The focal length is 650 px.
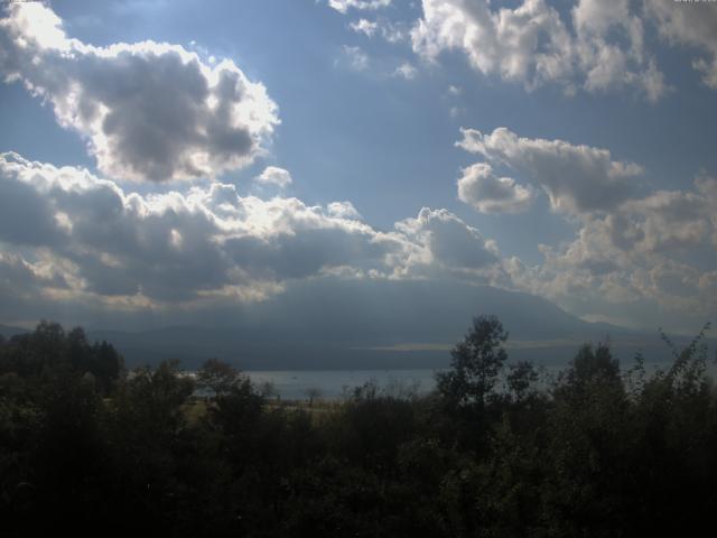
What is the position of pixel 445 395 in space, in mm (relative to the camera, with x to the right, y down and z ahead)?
(4731, 6868, 35594)

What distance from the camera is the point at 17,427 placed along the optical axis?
18688 millimetres

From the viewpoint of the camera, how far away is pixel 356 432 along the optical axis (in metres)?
29.1

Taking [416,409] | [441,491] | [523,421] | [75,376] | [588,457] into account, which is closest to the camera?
[588,457]

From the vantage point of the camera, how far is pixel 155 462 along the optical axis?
47.1 ft

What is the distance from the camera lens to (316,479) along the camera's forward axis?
1555 centimetres

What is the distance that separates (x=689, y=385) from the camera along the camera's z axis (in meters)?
13.0

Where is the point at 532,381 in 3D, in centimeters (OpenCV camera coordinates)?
(956, 618, 3584)

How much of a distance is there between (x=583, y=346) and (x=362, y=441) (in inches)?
1273

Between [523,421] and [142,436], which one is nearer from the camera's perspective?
[142,436]

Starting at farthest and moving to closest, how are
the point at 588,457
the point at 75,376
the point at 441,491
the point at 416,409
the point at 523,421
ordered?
the point at 416,409, the point at 523,421, the point at 75,376, the point at 441,491, the point at 588,457

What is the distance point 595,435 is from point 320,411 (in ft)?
92.5

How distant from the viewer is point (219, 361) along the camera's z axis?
4456 centimetres

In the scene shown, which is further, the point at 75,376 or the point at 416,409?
the point at 416,409

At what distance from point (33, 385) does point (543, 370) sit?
21103 millimetres

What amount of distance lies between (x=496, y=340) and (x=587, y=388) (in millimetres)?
23923

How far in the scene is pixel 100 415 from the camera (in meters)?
15.9

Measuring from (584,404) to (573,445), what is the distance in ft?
4.45

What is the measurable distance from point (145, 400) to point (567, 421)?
13.0 metres

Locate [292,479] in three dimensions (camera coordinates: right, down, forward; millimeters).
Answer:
(-1630, 5226, 16250)

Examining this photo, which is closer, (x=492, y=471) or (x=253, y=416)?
(x=492, y=471)

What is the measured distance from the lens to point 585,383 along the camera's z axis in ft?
45.4

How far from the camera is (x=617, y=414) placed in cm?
1194
